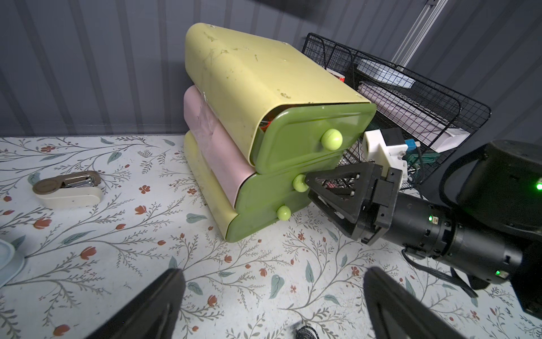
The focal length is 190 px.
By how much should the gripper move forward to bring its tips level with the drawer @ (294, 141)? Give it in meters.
The drawer @ (294, 141) is 0.126 m ahead.
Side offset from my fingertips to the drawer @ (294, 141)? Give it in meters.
0.025 m to the right.
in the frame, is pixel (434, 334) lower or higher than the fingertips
Pixel (434, 334) is lower in the frame.
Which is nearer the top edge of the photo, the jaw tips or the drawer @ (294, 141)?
The drawer @ (294, 141) is nearer the top of the photo than the jaw tips.
